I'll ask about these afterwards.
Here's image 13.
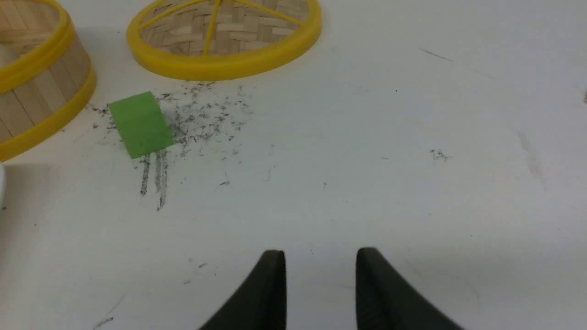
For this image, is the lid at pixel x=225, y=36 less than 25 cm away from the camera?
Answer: no
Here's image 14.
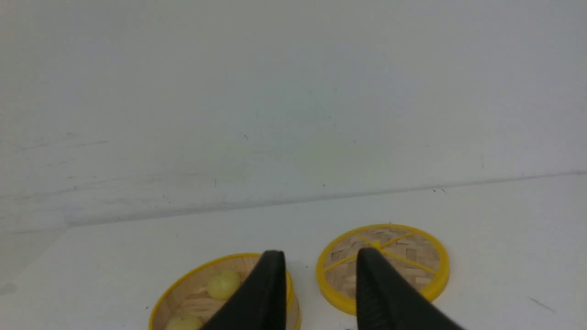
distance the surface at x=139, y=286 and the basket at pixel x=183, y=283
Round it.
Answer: Somewhere around 18 cm.
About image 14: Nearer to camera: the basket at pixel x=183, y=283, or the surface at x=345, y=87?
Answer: Looks like the basket at pixel x=183, y=283.
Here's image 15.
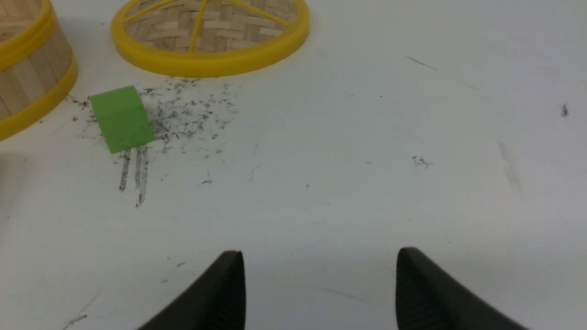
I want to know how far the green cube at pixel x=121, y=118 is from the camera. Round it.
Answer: That's 31 cm.
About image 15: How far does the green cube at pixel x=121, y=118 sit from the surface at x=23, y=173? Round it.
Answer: Somewhere around 8 cm.
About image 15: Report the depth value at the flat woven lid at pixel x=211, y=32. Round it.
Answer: Maybe 42 cm.
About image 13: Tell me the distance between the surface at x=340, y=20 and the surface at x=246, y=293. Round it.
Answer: Looks like 46 cm.
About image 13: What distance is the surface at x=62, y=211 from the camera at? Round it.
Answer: 30 cm, roughly.
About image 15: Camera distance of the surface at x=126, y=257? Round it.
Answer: About 26 cm from the camera.
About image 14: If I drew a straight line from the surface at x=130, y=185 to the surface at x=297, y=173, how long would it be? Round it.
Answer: Approximately 46 cm.
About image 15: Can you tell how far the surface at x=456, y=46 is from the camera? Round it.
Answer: Depth: 45 cm.
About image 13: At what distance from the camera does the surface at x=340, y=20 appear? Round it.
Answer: It's roughly 49 cm from the lens.
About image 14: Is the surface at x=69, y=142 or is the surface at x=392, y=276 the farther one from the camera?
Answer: The surface at x=69, y=142 is further away.
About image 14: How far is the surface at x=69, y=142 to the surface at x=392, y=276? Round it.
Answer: Best guess: 115 cm.
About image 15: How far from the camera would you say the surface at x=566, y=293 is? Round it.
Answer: Around 23 cm.
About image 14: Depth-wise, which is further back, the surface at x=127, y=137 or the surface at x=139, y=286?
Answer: The surface at x=127, y=137, I'd say.
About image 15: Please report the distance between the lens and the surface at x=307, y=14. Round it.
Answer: Maybe 47 cm.
